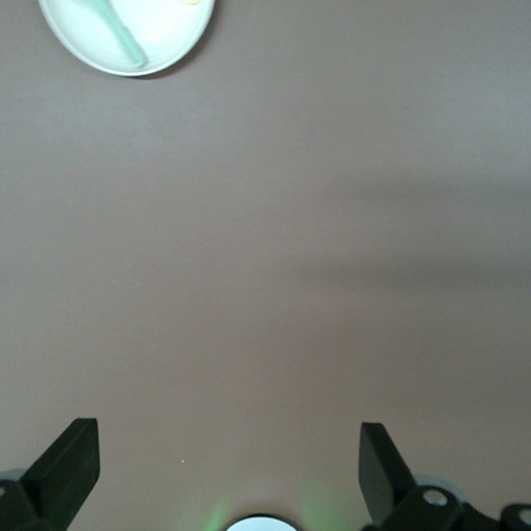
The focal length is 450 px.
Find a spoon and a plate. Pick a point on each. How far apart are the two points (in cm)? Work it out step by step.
Spoon: pixel (118, 32), depth ≈ 51.4 cm
Plate: pixel (157, 39), depth ≈ 52.1 cm
Gap across the image ≈ 4.4 cm
Depth gap = 52.1 − 51.4 = 0.7 cm
Straight-line distance = √(gap across the image² + depth gap²) = √(4.4² + 0.7²) = 4.5 cm
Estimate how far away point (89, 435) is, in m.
0.145
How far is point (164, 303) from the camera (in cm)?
61.6
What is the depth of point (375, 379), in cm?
63.3
